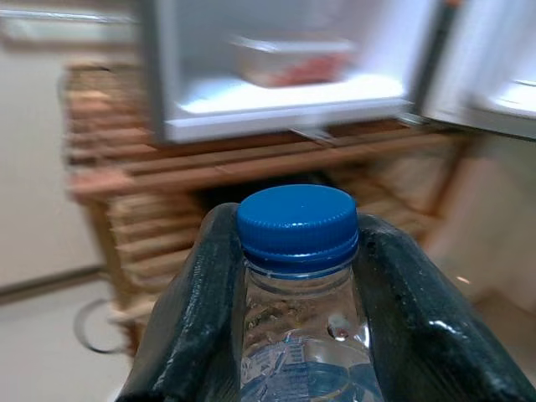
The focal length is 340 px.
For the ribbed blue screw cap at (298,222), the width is 2.7 centimetres.
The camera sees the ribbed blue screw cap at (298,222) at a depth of 7.0 centimetres.
